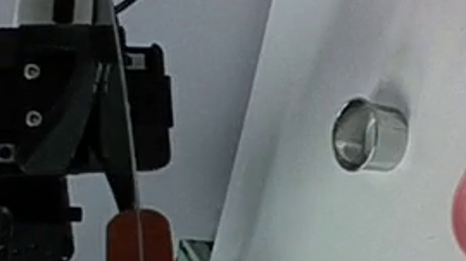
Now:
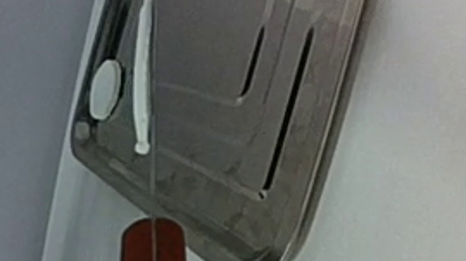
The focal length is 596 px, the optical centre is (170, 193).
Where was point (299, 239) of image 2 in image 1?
out of view
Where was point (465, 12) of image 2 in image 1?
out of view
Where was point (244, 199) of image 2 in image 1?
out of view
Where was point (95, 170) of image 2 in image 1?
out of view
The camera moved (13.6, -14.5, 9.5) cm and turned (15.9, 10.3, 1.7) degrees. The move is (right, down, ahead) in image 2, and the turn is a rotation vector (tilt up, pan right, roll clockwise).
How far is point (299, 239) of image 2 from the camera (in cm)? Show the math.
Same point in image 1: out of view, so can't triangulate
Estimated depth ≈ 27.7 cm
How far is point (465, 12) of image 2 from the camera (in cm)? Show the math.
Same point in image 1: out of view, so can't triangulate
Estimated depth ≈ 20.9 cm
